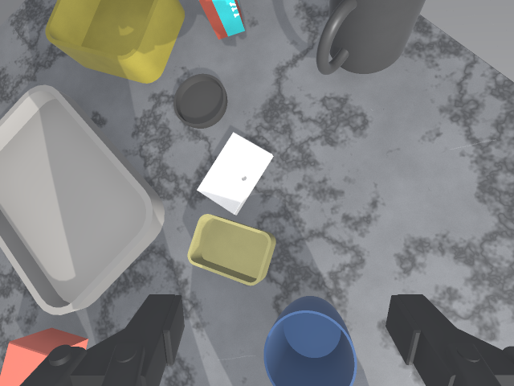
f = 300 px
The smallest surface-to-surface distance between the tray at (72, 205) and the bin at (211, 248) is 49 mm.
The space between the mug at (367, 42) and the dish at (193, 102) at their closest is 98 mm.
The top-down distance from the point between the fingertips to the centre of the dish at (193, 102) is 198 mm.
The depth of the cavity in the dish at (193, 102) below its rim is 8 mm.
